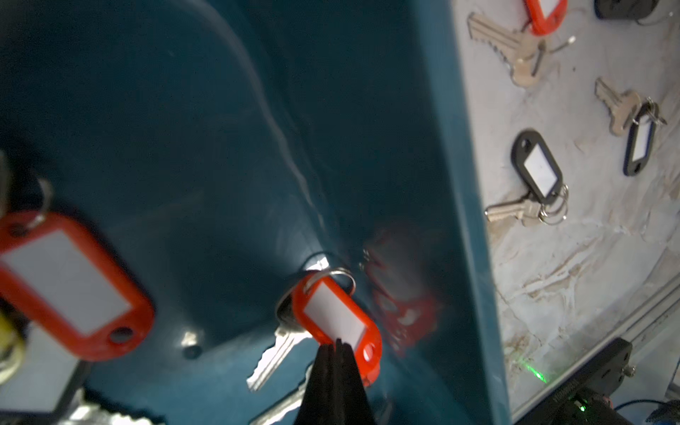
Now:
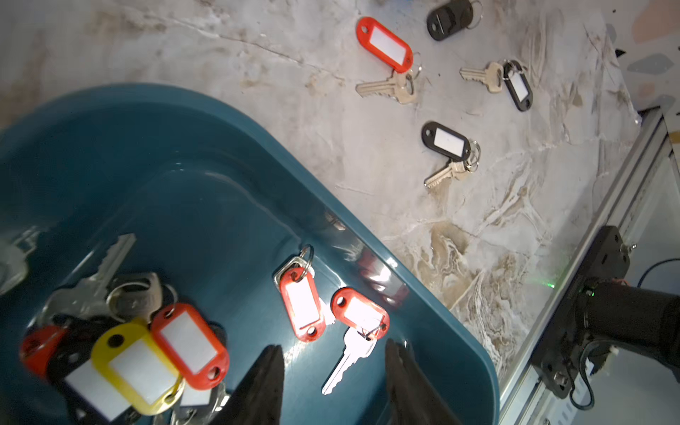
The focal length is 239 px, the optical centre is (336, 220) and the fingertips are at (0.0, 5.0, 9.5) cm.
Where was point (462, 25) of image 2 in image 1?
[630, 13]
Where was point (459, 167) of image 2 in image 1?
[533, 210]
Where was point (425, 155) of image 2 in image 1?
[503, 173]
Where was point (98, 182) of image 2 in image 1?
out of view
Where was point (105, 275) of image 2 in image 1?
out of view
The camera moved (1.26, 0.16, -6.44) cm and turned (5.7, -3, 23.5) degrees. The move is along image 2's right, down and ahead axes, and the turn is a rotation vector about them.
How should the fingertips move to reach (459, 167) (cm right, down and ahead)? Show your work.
In image 1: (533, 210)
Lens distortion: small
Without the rotation = (533, 210) rotated by (-5.7, 3, -23.5) degrees = (535, 151)
Parallax in x = 535 − 459 = 76 px
Pixels from centre = 535 − 336 = 199 px
Depth = (focal length × move right − pixels from centre × move ahead) ÷ parallax = (239 × 1.26 − 199 × (-6.44)) ÷ 76 = (301.14 − (-1281.56)) ÷ 76 = 1582.7 ÷ 76 = 20.8 cm
Right of the camera ≈ 10.7 cm
Down from the camera ≈ -4.3 cm
From the fingertips = (right, down, depth) − fingertips = (10.7, -4.3, 20.8) − (0.0, 5.0, 9.5) = (10.7, -9.3, 11.3) cm
Between the fingers? no
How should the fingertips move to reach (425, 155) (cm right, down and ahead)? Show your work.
In image 1: (503, 173)
Lens distortion: small
Without the rotation = (503, 173) rotated by (-5.7, 3, -23.5) degrees = (488, 130)
Parallax in x = 488 − 425 = 63 px
Pixels from centre = 488 − 336 = 152 px
Depth = (focal length × move right − pixels from centre × move ahead) ÷ parallax = (239 × 1.26 − 152 × (-6.44)) ÷ 63 = (301.14 − (-978.88)) ÷ 63 = 1280.02 ÷ 63 = 20.3 cm
Right of the camera ≈ 7.5 cm
Down from the camera ≈ -5.2 cm
From the fingertips = (right, down, depth) − fingertips = (7.5, -5.2, 20.3) − (0.0, 5.0, 9.5) = (7.5, -10.2, 10.8) cm
Between the fingers? no
